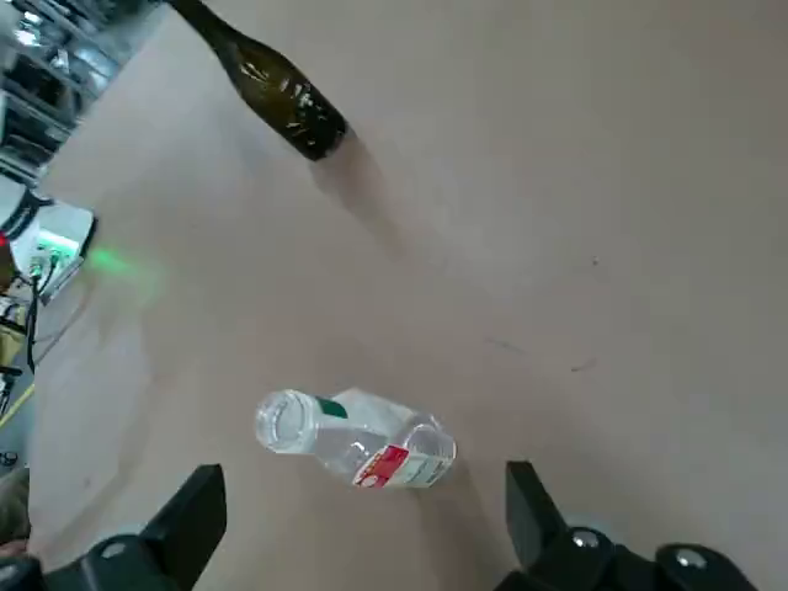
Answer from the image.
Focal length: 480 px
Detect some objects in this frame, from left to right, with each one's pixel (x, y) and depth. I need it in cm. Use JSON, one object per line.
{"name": "dark green glass bottle", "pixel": [270, 84], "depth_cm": 62.8}
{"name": "clear plastic bottle", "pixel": [363, 438], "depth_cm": 31.6}

